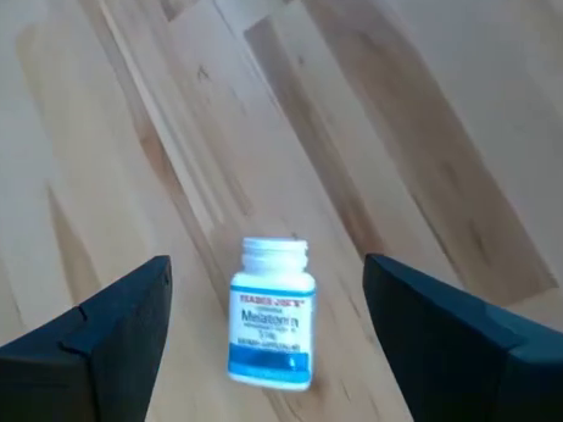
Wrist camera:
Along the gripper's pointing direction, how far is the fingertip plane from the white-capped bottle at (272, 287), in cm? Around 9.3 cm forward.
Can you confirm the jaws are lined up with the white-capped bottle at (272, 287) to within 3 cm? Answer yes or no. No.
